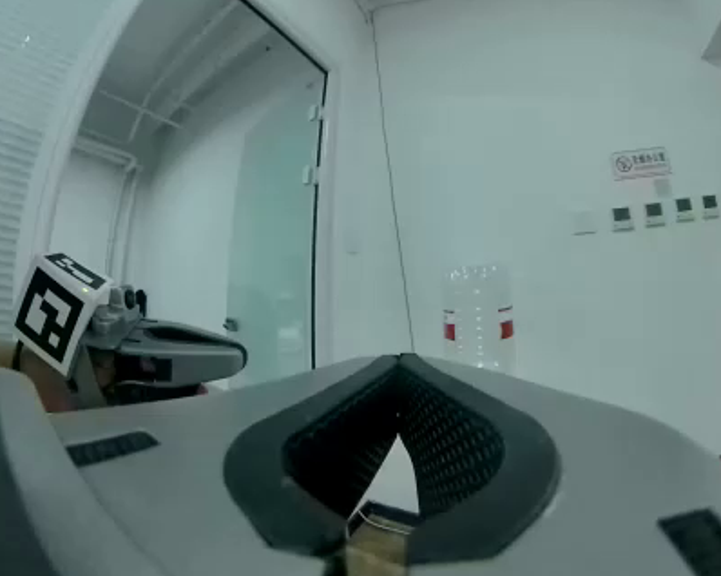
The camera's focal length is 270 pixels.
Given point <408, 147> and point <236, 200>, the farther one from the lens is point <236, 200>.
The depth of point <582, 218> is 82.6 centimetres.
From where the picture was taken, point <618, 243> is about 75.8 centimetres away.
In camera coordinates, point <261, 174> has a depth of 150.7 centimetres.
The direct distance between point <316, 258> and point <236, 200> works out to 100.1 centimetres.
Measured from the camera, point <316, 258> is 113.8 centimetres away.
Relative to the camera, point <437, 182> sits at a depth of 113.7 centimetres.
